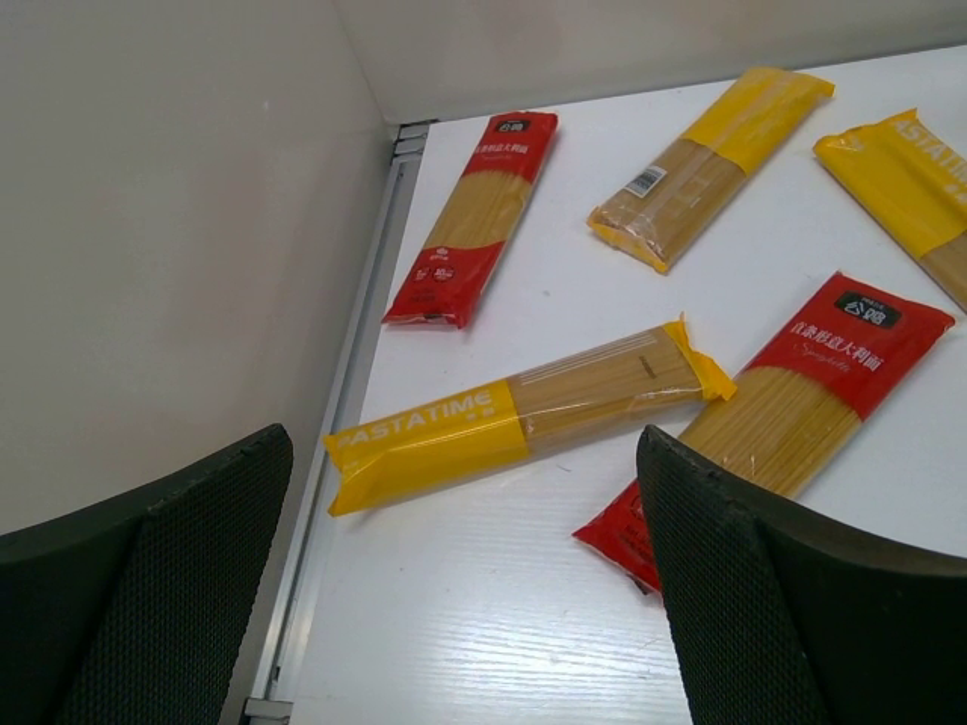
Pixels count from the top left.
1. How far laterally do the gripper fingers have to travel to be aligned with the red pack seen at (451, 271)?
Left 1 inch
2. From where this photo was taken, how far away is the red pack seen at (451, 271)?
About 21 inches
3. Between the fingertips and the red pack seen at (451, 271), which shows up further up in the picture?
The red pack seen at (451, 271)
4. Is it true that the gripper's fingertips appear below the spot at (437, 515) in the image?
No
